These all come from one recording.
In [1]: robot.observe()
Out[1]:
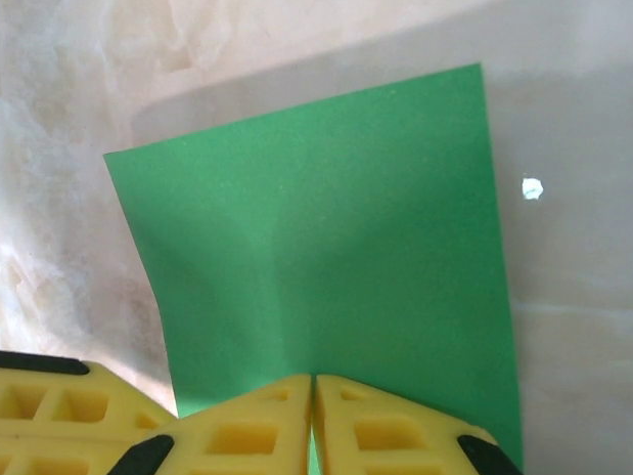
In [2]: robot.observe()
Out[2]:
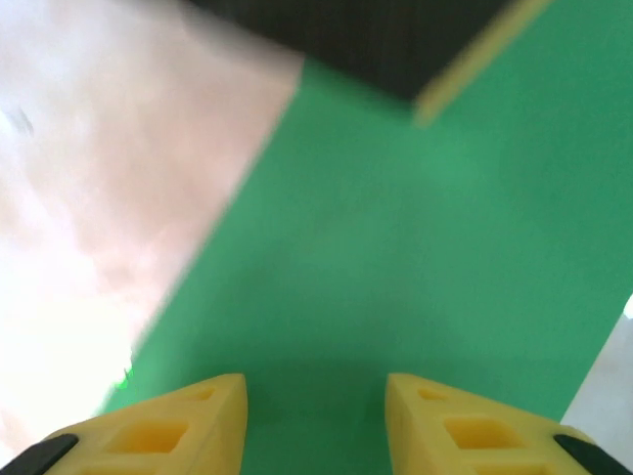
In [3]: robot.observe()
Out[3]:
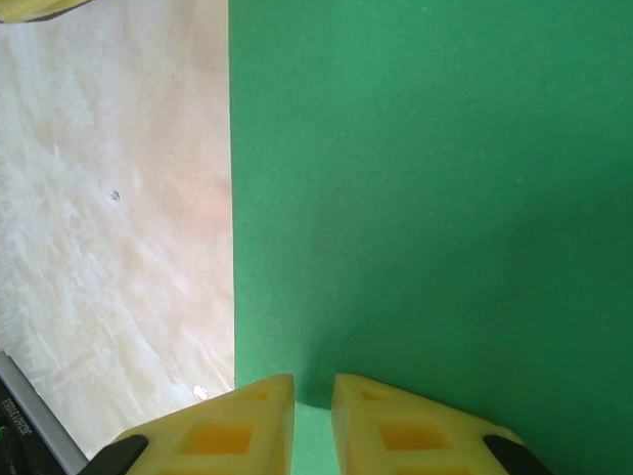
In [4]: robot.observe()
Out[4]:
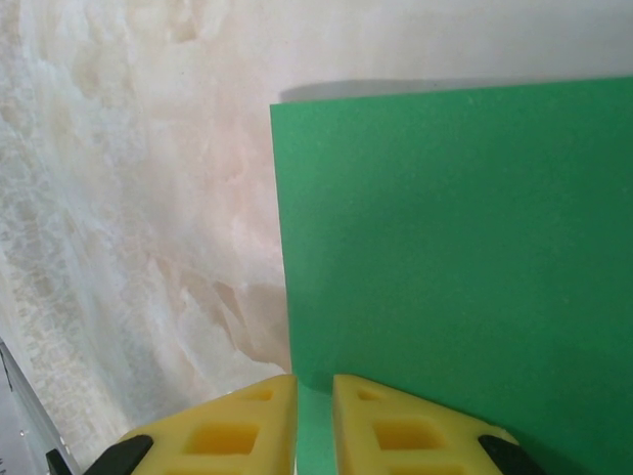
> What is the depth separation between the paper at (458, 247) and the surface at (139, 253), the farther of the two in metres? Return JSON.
{"answer_m": 0.087}
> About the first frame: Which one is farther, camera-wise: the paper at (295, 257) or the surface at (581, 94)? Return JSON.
{"answer": "paper at (295, 257)"}
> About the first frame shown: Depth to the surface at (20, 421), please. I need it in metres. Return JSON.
{"answer_m": 0.079}
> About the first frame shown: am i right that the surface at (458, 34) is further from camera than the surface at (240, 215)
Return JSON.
{"answer": false}
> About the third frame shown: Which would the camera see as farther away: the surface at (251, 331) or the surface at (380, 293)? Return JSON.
{"answer": "surface at (251, 331)"}
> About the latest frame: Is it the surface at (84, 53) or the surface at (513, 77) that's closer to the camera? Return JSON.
{"answer": "surface at (513, 77)"}
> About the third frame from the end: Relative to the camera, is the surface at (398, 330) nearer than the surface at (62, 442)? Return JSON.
{"answer": false}
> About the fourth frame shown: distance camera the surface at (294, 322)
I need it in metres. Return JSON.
{"answer_m": 0.095}
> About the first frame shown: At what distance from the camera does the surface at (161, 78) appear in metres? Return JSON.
{"answer_m": 0.102}
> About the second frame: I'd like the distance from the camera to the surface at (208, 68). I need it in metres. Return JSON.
{"answer_m": 0.103}
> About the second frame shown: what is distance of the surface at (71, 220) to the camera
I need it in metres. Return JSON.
{"answer_m": 0.100}
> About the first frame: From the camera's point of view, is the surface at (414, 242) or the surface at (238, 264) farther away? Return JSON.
{"answer": "surface at (238, 264)"}
